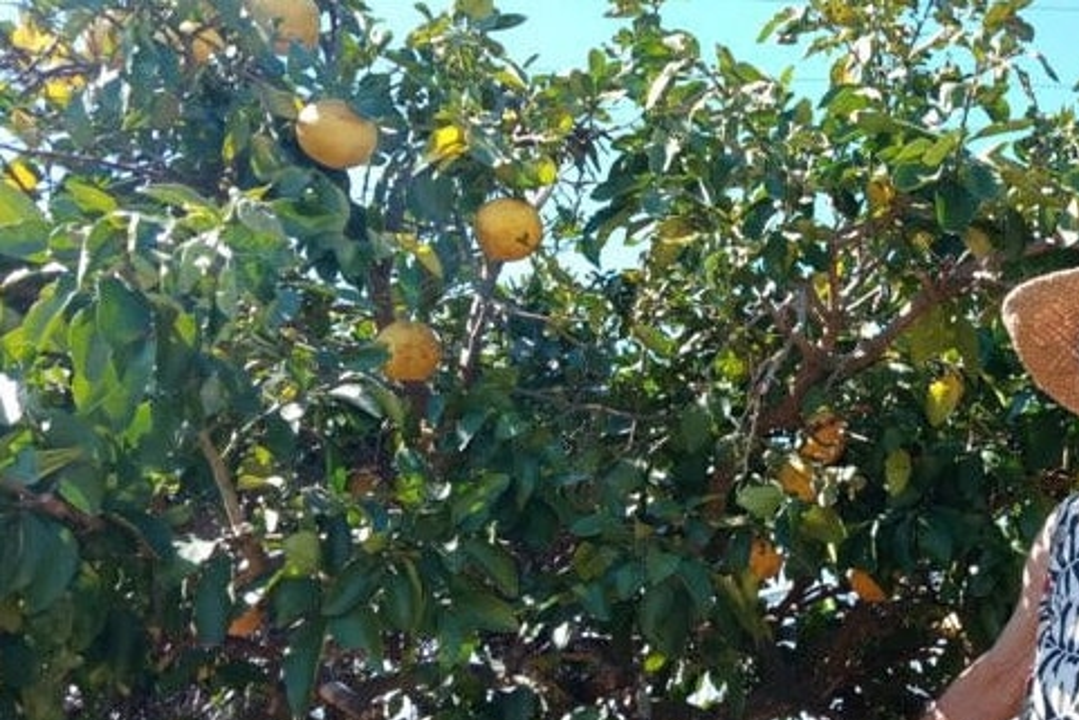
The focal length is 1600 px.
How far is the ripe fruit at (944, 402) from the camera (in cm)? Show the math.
Edges: (957, 372), (931, 424)
Actual size ≈ 9.9 cm
Size in pixels = √((957 - 931)² + (424 - 372)²) = 58 px
Depth = focal length · actual size / size in pixels = 1600 · 9.9 / 58 = 273.1 cm
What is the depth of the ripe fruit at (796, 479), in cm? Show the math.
Edges: (799, 458), (800, 499)
Actual size ≈ 6.6 cm
Size in pixels = √((800 - 799)² + (499 - 458)²) = 41 px
Depth = focal length · actual size / size in pixels = 1600 · 6.6 / 41 = 257.6 cm
